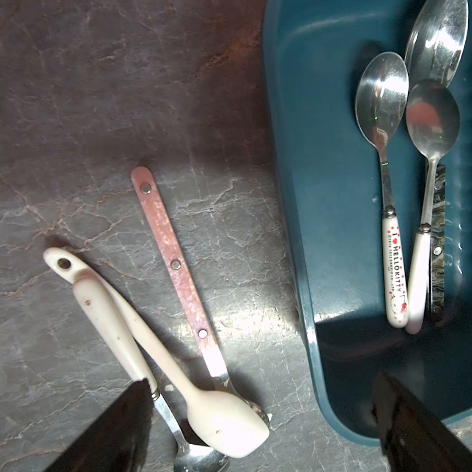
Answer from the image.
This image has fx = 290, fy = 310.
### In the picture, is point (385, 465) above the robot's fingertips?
no

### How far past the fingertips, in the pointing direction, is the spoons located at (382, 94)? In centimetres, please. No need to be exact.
13 cm

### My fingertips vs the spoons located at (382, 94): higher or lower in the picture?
lower

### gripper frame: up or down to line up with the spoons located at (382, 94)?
up

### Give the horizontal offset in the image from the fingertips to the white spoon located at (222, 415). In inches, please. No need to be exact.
1 in to the left

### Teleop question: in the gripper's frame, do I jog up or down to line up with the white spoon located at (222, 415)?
down

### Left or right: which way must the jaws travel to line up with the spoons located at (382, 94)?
right

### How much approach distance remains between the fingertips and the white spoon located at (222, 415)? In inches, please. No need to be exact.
2 in

